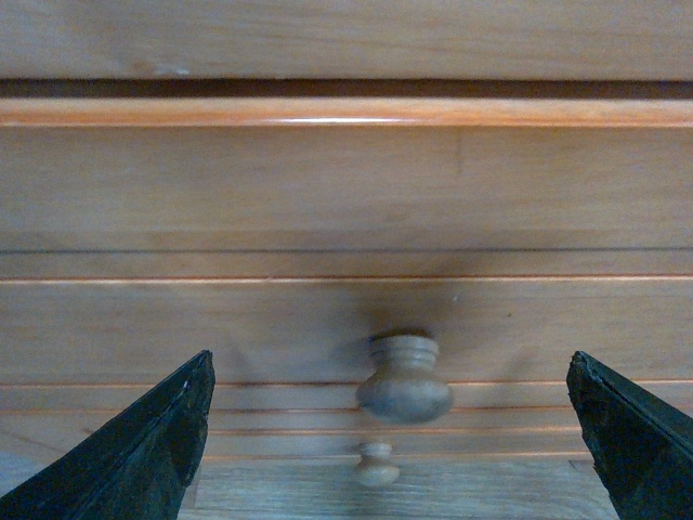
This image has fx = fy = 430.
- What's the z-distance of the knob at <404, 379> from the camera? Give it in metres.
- 0.10 m.
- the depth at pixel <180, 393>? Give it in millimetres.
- 83 mm.
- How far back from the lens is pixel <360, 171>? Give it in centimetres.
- 6 cm.
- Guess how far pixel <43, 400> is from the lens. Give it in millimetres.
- 157 mm.
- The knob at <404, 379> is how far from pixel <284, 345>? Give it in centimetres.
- 3 cm.
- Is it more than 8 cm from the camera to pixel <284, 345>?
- Yes.
